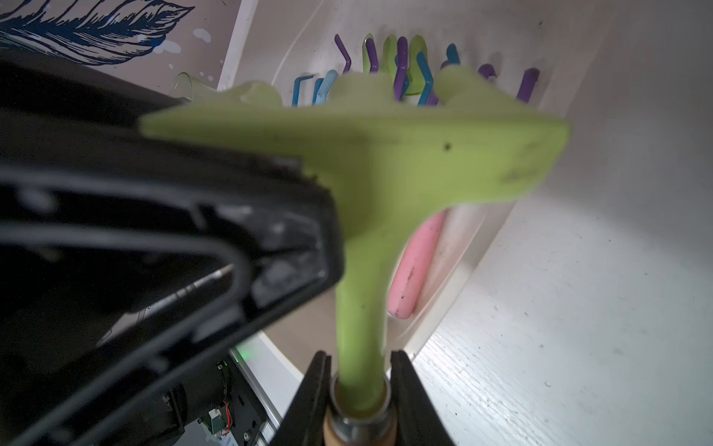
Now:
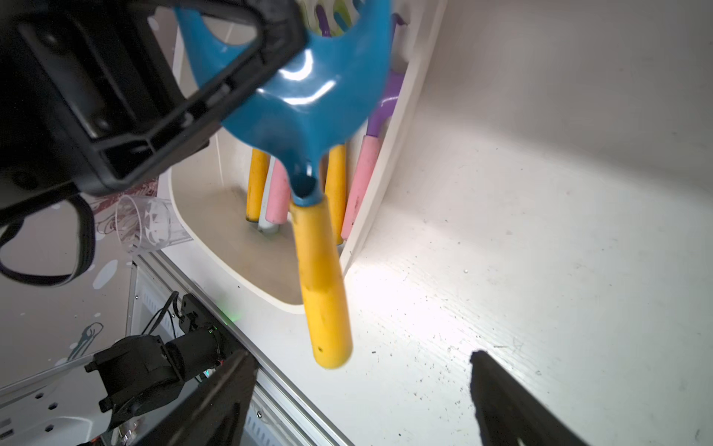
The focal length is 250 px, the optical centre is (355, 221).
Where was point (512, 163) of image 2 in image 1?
[632, 264]
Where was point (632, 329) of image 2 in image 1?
out of view
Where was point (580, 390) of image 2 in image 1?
out of view
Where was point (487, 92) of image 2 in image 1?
[602, 169]
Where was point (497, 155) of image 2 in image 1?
[610, 250]
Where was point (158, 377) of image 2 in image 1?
[154, 427]
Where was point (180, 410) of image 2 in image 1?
on the gripper
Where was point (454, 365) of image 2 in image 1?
out of view
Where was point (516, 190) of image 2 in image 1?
[634, 299]
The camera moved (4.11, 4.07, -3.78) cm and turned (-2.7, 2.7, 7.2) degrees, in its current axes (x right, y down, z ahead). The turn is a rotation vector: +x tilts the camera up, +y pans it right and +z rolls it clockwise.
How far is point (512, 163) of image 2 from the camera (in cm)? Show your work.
Same point in image 1: (632, 264)
Lens distortion: small
Without the rotation = (632, 264) rotated by (2.7, -2.7, -7.2) degrees = (608, 218)
Shift in x = 608 − 512 = 96 px
Pixels from centre = 608 − 355 = 253 px
Depth = (focal length × move right − pixels from centre × move ahead) ÷ shift = (250 × 4.11 − 253 × (-3.78)) ÷ 96 = (1027.5 − (-956.34)) ÷ 96 = 1983.84 ÷ 96 = 20.7 cm
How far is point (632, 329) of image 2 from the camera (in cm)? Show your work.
Same point in image 1: out of view, so can't triangulate
Depth ≈ 18.0 cm
